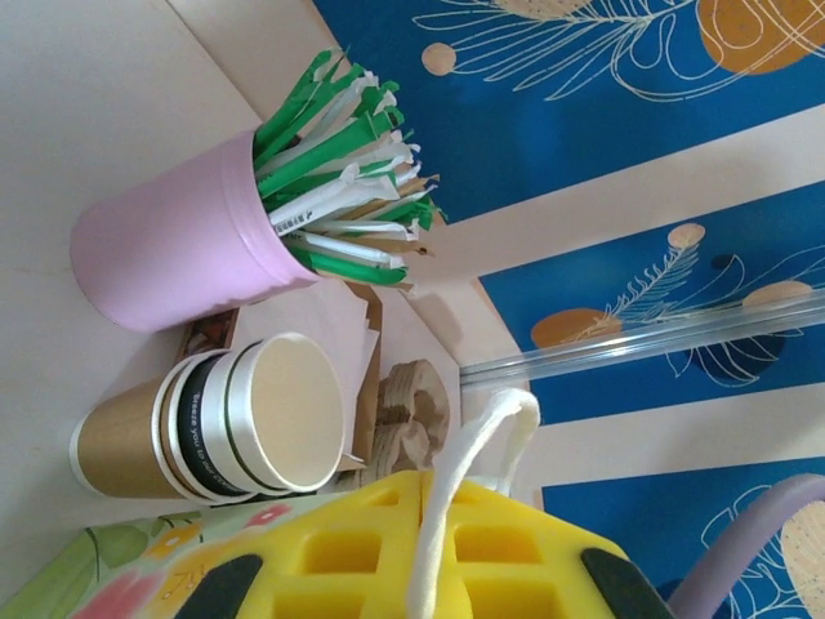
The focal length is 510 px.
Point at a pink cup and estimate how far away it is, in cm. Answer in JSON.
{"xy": [184, 248], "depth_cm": 30.7}
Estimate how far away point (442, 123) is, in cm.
59.4
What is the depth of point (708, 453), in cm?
79.8
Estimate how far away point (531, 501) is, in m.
0.876
